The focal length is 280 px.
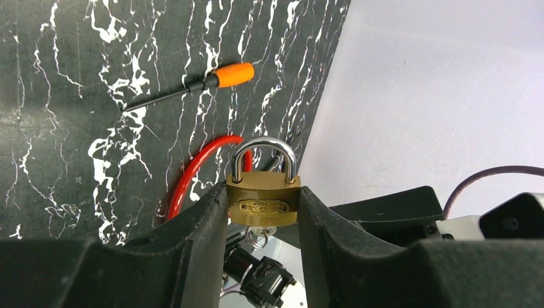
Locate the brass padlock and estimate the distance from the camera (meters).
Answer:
(263, 205), 0.139 meters

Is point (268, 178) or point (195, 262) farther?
point (268, 178)

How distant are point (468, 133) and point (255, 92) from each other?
454 mm

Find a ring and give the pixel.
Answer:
(259, 236)

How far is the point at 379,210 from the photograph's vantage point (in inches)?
7.29

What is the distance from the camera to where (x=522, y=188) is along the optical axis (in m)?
0.538

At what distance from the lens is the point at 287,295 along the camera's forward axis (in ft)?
1.670

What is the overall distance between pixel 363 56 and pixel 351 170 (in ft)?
0.910

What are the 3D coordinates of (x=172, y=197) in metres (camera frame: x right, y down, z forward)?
(-0.134, 0.058, 0.391)

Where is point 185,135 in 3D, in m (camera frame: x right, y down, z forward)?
(-0.108, -0.028, 0.366)

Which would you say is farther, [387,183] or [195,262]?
[387,183]

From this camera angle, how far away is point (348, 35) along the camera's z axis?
657 mm

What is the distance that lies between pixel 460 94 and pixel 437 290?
0.672m

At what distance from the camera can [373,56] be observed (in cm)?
64.2

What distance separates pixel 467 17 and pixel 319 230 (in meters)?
0.671

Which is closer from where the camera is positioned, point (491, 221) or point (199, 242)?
point (199, 242)

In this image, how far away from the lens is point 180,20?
0.296 metres

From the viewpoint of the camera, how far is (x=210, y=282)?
9.1 cm

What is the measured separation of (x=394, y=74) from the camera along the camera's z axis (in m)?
0.625
